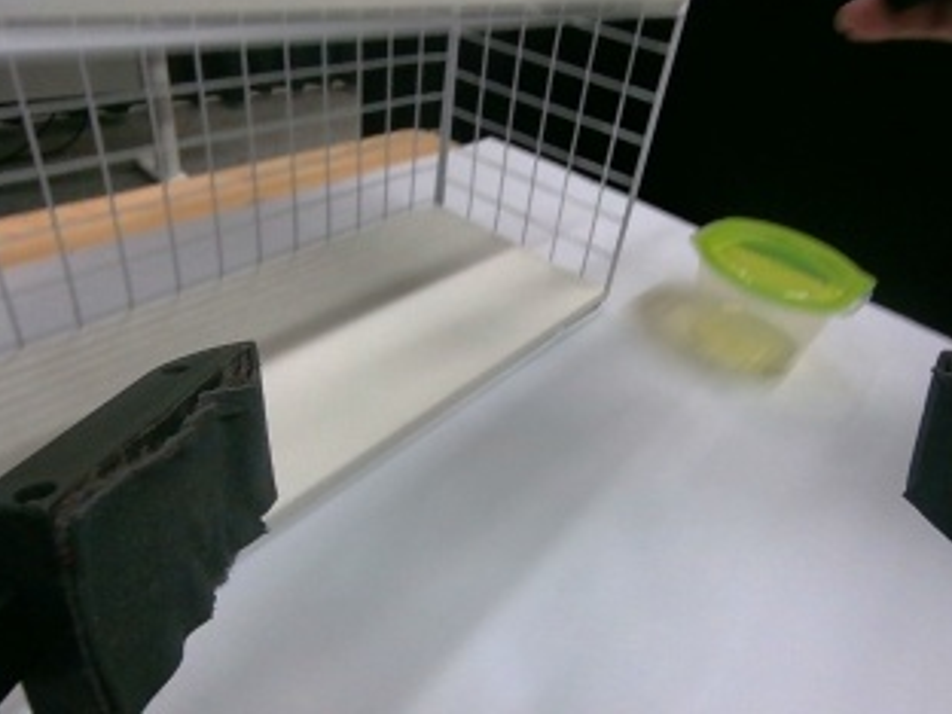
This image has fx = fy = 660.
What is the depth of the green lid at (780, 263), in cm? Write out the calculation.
Real size ≈ 10.7 cm
Edge pixels: (696, 233), (865, 295)
Size in pixels = √((865 - 696)² + (295 - 233)²) = 180 px
Depth = focal length × real size / size in pixels = 660 × 10.7 / 180 = 39.2 cm
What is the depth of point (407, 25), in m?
0.204
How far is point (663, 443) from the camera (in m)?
0.350
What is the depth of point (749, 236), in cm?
43.2
